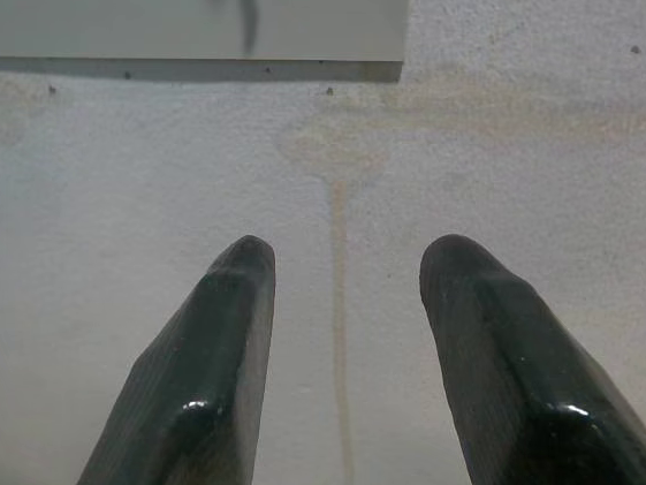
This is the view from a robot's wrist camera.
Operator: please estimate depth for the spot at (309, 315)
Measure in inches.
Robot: ~11.9 in
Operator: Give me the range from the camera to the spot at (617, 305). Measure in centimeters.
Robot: ~25.3 cm
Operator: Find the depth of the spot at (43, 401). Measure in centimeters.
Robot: ~41.5 cm
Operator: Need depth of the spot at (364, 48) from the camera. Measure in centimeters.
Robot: ~21.7 cm
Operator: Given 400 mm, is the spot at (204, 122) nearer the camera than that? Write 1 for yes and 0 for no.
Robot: 1
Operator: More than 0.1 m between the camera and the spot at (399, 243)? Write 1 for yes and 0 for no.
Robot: 1
